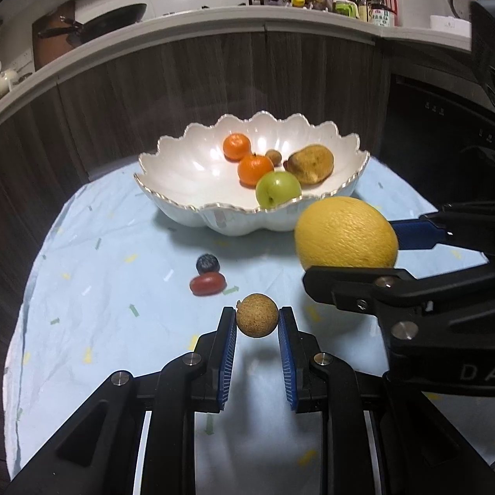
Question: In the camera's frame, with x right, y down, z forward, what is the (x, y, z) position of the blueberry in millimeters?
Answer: (-45, 9, 213)

